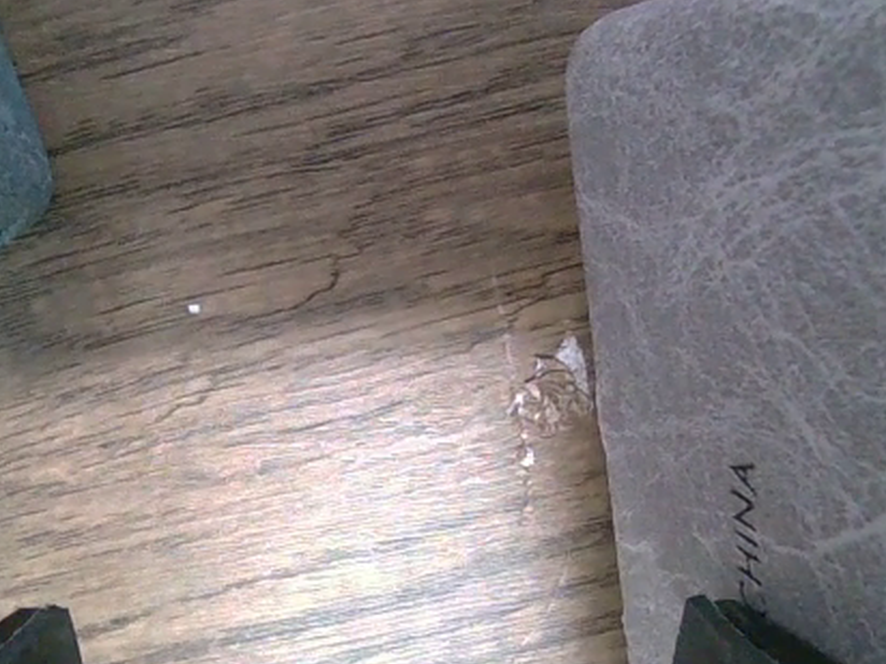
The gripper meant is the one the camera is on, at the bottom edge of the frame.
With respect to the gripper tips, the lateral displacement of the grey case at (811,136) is 0.038 m right.
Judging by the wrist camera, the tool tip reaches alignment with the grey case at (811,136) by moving up.
